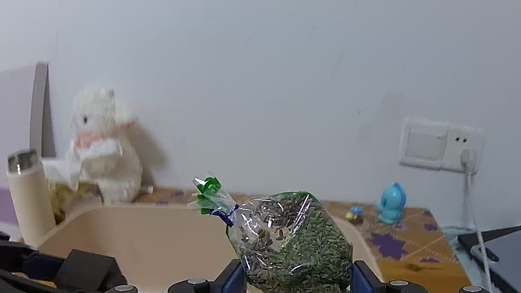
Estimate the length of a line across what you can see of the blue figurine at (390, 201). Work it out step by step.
True size ~ 7.6 cm
Edge pixels: (385, 223), (396, 182)
Apparent size = sqrt((396 - 385)**2 + (223 - 182)**2) = 42 px
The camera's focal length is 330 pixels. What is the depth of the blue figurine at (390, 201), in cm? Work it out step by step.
Depth = focal length * true size / apparent size = 330 * 7.6 / 42 = 59.7 cm
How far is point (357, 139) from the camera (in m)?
0.62
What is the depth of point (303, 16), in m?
0.54
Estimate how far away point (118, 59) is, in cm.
57.4
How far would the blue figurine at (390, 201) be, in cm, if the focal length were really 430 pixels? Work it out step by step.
Depth = focal length * true size / apparent size = 430 * 7.6 / 42 = 77.8 cm
